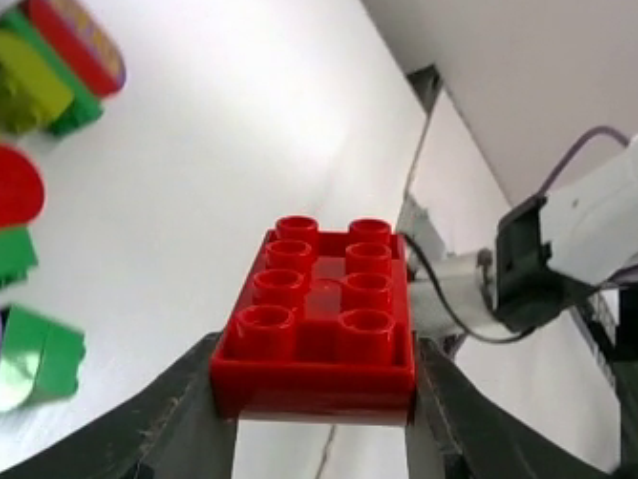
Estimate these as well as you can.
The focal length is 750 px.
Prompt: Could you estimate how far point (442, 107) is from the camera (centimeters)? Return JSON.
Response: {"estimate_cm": 82.8}

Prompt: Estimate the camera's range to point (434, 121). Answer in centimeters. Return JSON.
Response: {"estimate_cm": 80.5}

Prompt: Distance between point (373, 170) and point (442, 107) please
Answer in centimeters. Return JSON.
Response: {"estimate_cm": 19.2}

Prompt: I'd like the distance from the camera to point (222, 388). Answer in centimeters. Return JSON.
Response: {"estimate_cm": 12.5}

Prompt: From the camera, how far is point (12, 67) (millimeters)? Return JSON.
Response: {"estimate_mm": 351}

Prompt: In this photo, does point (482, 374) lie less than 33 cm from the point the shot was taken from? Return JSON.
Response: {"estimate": false}

